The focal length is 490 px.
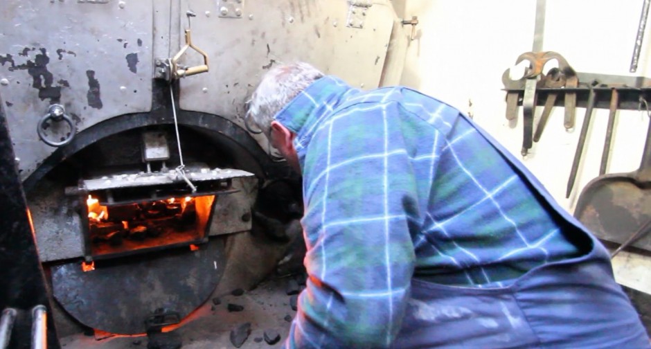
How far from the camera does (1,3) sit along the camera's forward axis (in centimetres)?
134

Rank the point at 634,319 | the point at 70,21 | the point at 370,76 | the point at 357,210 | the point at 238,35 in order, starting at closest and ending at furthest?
the point at 357,210 < the point at 634,319 < the point at 70,21 < the point at 238,35 < the point at 370,76

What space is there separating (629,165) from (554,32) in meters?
0.60

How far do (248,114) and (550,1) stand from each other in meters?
1.44

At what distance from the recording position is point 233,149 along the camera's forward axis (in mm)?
1979

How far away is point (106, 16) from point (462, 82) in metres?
1.59

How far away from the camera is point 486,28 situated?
2.20 m

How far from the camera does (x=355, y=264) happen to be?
757 mm

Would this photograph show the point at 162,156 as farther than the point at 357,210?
Yes

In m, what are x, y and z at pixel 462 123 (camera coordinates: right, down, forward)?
(0.26, -0.10, 0.92)

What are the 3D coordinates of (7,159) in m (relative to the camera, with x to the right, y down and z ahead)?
(-0.43, -0.02, 0.66)

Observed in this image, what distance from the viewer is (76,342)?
1875mm

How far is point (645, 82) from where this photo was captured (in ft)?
5.67

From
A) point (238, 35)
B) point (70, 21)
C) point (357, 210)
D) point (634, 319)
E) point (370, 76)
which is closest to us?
point (357, 210)

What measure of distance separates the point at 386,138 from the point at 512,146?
60.3 inches

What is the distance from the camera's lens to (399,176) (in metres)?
0.78

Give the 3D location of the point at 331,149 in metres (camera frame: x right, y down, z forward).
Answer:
(0.01, -0.04, 0.83)

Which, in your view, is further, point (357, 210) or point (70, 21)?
point (70, 21)

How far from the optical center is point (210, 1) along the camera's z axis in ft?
5.32

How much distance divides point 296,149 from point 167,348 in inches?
46.8

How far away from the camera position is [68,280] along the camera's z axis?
1.86m

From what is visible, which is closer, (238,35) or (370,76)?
(238,35)

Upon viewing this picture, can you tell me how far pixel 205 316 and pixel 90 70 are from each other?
1116mm
